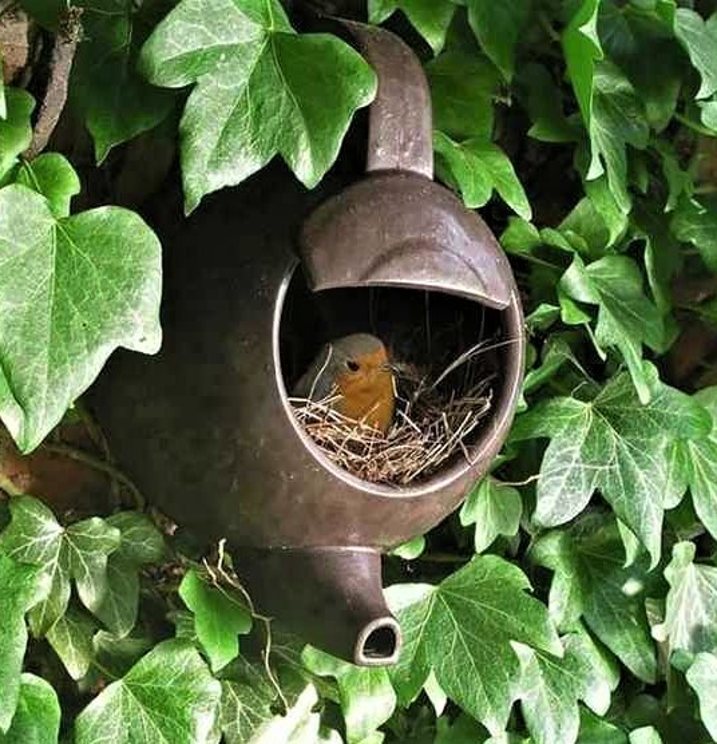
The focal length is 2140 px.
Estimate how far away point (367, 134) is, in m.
0.808
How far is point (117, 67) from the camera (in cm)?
83.4
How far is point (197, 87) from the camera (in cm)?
78.7
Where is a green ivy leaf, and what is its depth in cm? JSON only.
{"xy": [610, 452], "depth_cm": 96.6}
